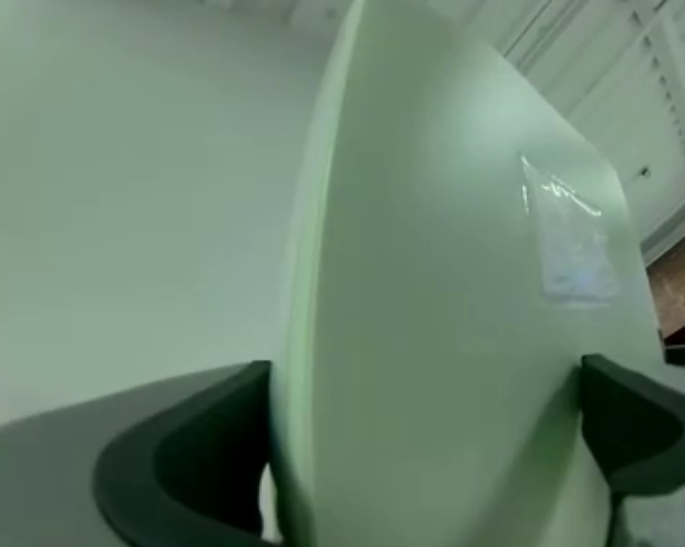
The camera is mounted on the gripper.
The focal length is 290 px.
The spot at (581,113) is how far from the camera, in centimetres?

140.9 centimetres

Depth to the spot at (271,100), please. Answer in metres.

0.620 metres

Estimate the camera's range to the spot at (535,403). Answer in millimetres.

91 millimetres

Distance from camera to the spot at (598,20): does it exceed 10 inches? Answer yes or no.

yes

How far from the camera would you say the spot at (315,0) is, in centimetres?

99.9 centimetres

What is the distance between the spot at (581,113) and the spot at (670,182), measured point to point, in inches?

97.6 inches

